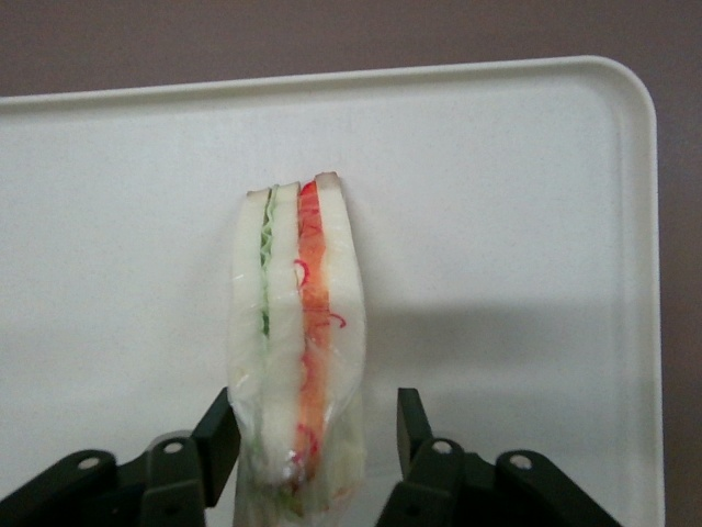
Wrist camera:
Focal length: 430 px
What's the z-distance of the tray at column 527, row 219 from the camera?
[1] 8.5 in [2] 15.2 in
1
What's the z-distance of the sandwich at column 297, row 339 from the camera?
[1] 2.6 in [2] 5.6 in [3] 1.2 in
2
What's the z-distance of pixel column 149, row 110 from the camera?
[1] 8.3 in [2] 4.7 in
1
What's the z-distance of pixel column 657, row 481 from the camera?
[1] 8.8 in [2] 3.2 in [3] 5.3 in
1
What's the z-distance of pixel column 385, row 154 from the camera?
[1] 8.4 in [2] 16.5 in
1
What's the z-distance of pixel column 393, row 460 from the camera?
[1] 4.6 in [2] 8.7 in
2
